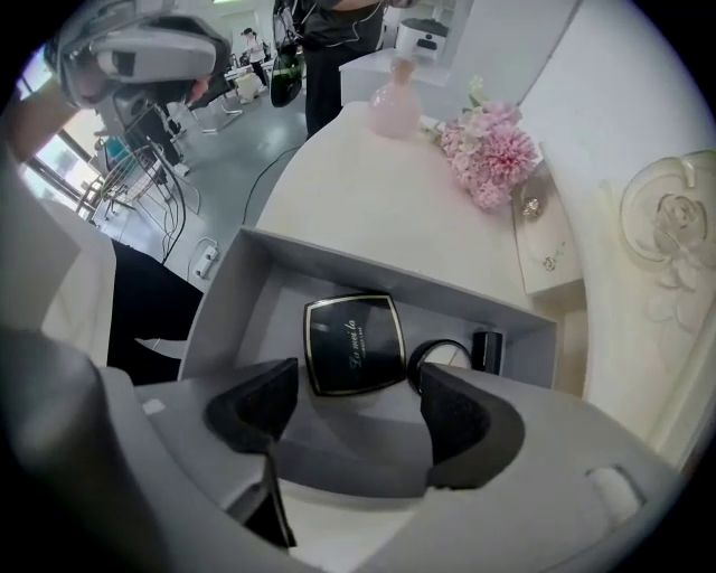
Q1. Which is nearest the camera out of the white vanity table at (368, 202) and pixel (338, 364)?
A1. pixel (338, 364)

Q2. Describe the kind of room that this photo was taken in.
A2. It is a bright indoor workspace with a grey floor, windows, and people and equipment in the background.

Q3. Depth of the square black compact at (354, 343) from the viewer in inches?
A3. 4.1 in

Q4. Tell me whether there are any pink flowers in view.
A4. Yes, there are pink flowers in view.

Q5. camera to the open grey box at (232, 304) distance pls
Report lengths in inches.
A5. 3.9 in

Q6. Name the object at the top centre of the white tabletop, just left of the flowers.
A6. A pink vase or bottle

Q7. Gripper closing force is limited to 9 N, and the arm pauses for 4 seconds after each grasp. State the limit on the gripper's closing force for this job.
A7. The gripper's closing force is limited to 9 N.

